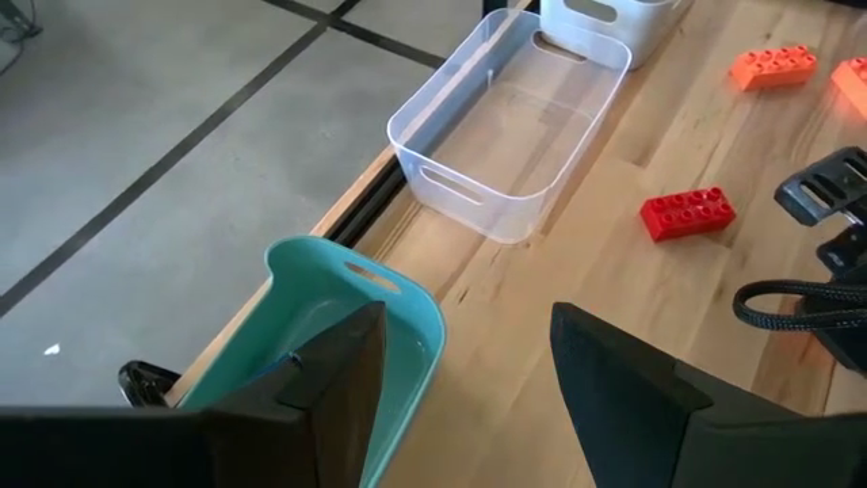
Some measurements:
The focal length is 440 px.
Query: Of the two, the red block at x=694, y=212 and the orange two-by-four studded brick at x=768, y=68, which is closest to the camera?
Result: red block
Query: Jaw opening for the red block at x=694, y=212? (Unit: cm) No need to be exact.
Result: 4
Query: width of the orange two-by-four studded brick at x=768, y=68? (Unit: cm) No need to be exact.
Result: 4
